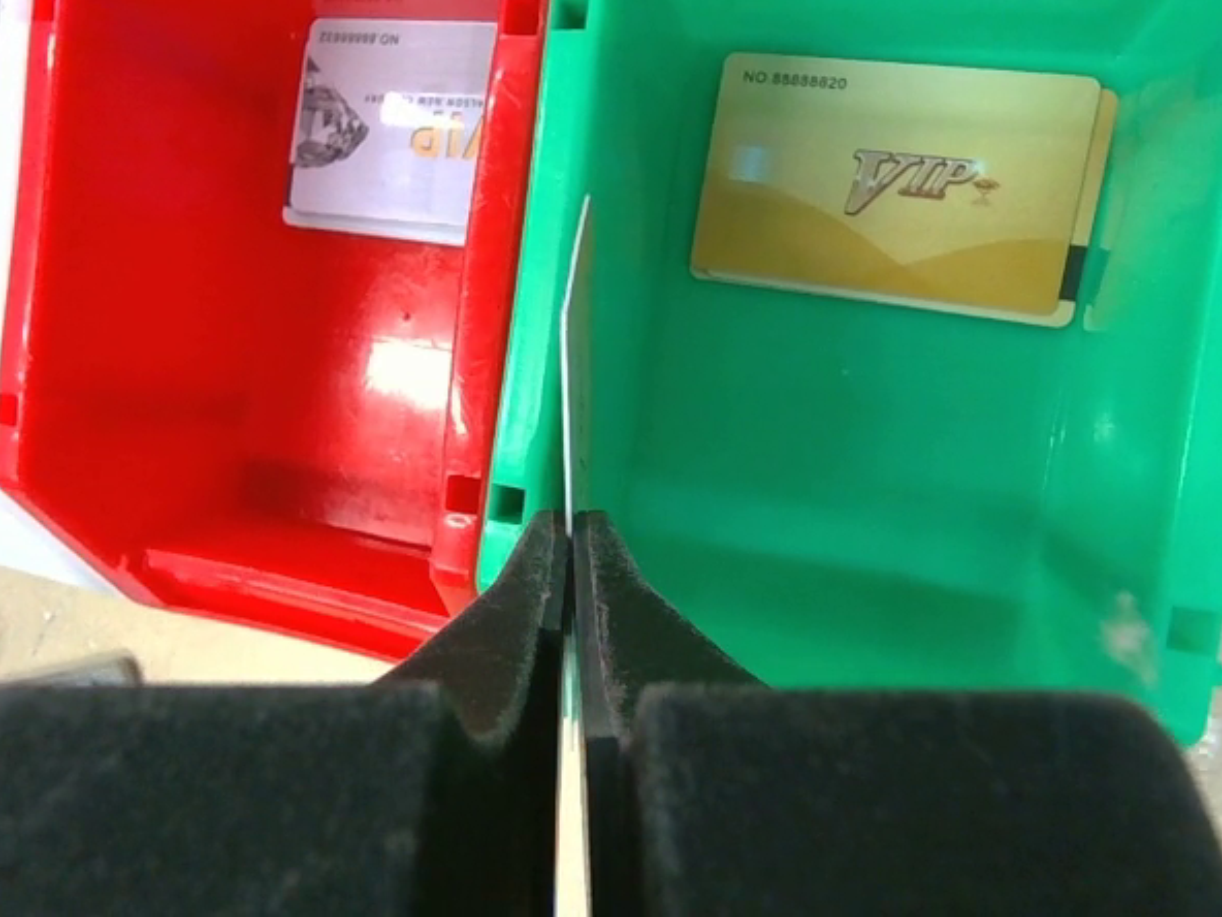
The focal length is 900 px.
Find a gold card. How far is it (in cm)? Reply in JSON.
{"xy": [907, 178], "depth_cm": 20.8}
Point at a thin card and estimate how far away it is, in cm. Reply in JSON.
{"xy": [397, 75], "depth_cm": 24.4}
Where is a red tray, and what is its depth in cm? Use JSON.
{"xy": [250, 364], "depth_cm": 25.9}
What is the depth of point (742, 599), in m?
0.225
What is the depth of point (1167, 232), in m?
0.158
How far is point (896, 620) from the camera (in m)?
0.216
